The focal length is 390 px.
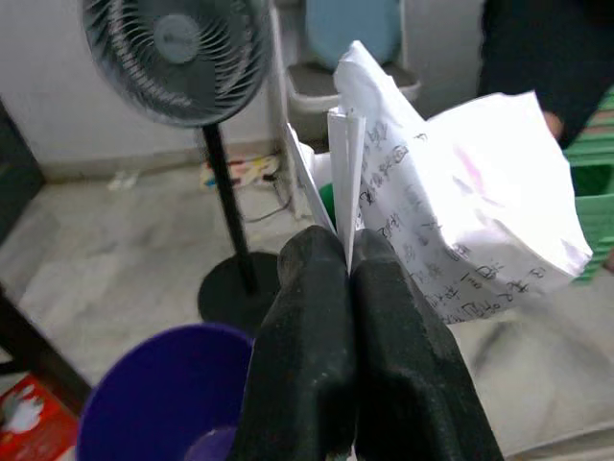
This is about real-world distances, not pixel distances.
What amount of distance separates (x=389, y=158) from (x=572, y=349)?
1.029 metres

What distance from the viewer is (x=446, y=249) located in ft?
0.332

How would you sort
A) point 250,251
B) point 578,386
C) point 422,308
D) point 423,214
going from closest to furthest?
point 422,308
point 423,214
point 578,386
point 250,251

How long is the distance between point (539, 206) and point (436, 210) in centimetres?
2.7

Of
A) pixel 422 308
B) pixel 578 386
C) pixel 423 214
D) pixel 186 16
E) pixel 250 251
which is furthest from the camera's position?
pixel 250 251

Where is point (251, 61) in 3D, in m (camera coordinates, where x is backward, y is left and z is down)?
(-0.569, 0.080, -0.242)

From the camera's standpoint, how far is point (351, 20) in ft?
3.691

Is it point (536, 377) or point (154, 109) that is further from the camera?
point (536, 377)

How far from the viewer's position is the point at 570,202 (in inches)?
4.04

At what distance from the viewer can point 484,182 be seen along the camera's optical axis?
104 millimetres

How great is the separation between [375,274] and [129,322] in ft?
3.518

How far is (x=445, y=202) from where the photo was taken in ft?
0.332

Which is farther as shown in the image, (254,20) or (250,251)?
(250,251)

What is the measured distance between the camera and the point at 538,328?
36.76 inches

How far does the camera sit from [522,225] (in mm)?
96

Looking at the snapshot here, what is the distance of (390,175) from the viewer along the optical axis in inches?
4.18

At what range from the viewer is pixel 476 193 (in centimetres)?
10.2

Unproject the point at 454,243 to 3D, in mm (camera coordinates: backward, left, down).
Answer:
(-99, -38, 4)

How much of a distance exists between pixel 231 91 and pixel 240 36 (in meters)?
0.077

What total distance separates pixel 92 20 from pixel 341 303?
2.032 feet

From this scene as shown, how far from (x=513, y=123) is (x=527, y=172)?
1.5cm

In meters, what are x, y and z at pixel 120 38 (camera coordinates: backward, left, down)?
(-0.544, 0.260, -0.263)

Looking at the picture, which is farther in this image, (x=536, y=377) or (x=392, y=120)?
(x=536, y=377)
